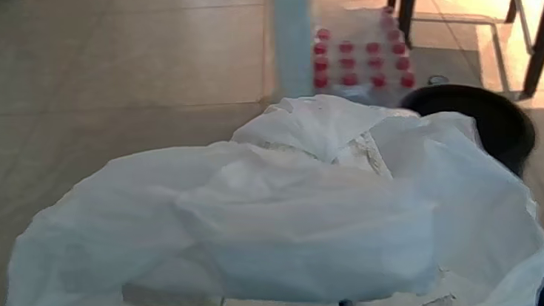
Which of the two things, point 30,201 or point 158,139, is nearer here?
point 30,201

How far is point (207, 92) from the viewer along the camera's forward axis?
4.403 ft

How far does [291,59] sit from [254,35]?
42.54 inches

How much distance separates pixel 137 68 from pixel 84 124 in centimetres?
28.4

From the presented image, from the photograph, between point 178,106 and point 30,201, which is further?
point 178,106

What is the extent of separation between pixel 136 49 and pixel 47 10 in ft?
1.757

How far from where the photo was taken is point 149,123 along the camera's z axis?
4.108ft

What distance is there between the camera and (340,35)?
1148 mm

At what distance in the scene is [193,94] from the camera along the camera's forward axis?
1340 millimetres

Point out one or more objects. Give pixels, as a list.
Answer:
- trash bag (304, 222)

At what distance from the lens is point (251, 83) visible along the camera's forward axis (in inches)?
53.85

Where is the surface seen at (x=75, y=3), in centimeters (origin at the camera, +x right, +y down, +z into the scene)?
(-77.0, -58.7, 185.5)

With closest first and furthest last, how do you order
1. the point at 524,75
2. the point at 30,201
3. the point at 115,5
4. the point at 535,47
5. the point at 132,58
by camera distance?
the point at 30,201 < the point at 535,47 < the point at 524,75 < the point at 132,58 < the point at 115,5

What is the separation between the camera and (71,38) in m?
1.633

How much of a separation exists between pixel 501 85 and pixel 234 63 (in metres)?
0.768

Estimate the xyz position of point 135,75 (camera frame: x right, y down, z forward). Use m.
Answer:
(-0.413, -0.233, 1.430)

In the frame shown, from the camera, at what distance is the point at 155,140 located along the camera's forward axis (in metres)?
1.198

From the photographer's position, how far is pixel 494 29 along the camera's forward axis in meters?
1.542
